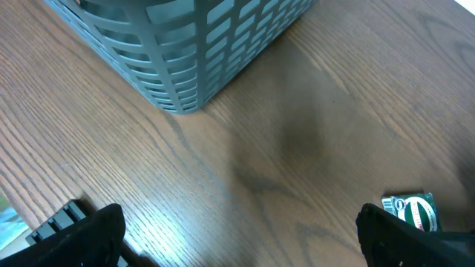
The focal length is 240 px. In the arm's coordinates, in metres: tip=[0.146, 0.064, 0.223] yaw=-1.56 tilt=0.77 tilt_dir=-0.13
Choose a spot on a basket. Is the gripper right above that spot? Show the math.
Basket: pixel (177, 44)
Spot straight below the gripper: (214, 212)
Gap right in the image ≈ -0.037 m
Gap up in the image ≈ 0.106 m
Image right, in the arm's axes = (cos(yaw), sin(yaw)) = (cos(-1.56), sin(-1.56)) = (0.011, -1.000)
Image up, in the arm's axes = (-sin(yaw), cos(yaw)) = (1.000, 0.011)
Move = gap right · image right + gap up · image up = -0.037 · (0.011, -1.000) + 0.106 · (1.000, 0.011) = (0.106, 0.038) m
Target = tip + move = (0.146, 0.064) + (0.106, 0.038) = (0.252, 0.102) m
Length of the move = √(0.106² + 0.038²) = 0.113 m
Lined up (within 0.02 m)? 0.113 ≥ 0.02, so no
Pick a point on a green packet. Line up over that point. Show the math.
Green packet: pixel (413, 208)
Spot straight below the gripper: (214, 212)
Gap right in the image ≈ 0.270 m
Gap up in the image ≈ 0.007 m
Image right, in the arm's axes = (cos(yaw), sin(yaw)) = (cos(-1.56), sin(-1.56)) = (0.011, -1.000)
Image up, in the arm's axes = (-sin(yaw), cos(yaw)) = (1.000, 0.011)
Move = gap right · image right + gap up · image up = 0.270 · (0.011, -1.000) + 0.007 · (1.000, 0.011) = (0.010, -0.270) m
Target = tip + move = (0.146, 0.064) + (0.010, -0.270) = (0.156, -0.206) m
Length of the move = √(0.010² + (-0.270)²) = 0.270 m
Lined up before the move (within 0.02 m)? 0.270 ≥ 0.02, so no
